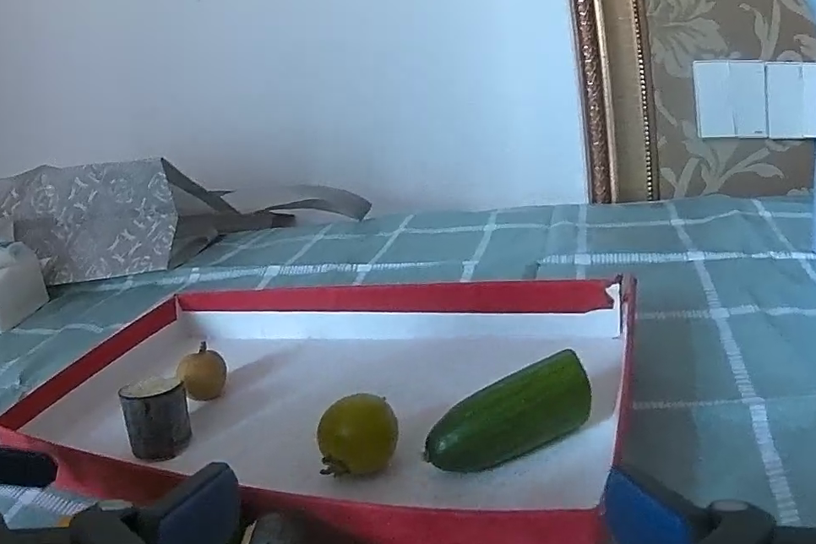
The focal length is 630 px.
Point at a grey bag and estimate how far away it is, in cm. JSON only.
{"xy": [91, 222], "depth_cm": 60.3}
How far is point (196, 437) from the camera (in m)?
0.313
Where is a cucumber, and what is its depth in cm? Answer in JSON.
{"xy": [536, 405], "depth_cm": 25.8}
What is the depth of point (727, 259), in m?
0.443
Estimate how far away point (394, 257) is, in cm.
54.9
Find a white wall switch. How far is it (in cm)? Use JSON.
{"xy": [786, 111], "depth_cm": 60.7}
